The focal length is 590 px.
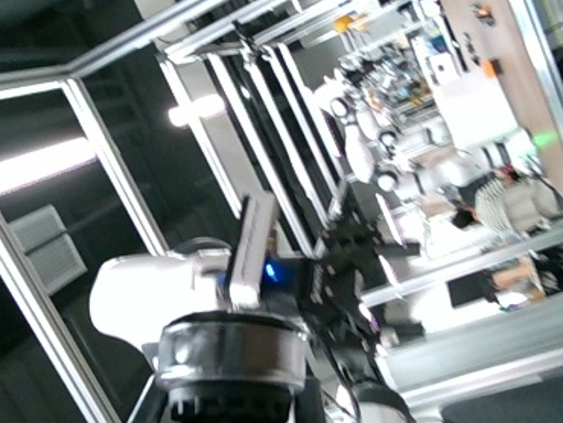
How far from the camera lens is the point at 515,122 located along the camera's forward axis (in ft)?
8.535

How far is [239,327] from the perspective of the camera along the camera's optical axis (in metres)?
0.143

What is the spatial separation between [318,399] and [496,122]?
106.32 inches

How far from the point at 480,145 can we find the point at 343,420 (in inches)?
80.86

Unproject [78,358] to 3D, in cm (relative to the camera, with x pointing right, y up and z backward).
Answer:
(-40.1, -28.9, -116.3)

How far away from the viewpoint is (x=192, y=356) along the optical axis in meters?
0.140

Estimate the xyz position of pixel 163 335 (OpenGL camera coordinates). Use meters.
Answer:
(-0.030, -0.032, -0.150)

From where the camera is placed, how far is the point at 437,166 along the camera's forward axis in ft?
9.264

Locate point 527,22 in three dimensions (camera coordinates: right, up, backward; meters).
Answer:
(0.782, 0.603, -1.854)

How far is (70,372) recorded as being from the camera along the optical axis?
3.754ft

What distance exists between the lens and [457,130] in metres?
2.726

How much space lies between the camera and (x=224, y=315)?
14.6 centimetres

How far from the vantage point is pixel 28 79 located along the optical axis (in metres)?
1.354

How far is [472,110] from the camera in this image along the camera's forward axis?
2.693 m
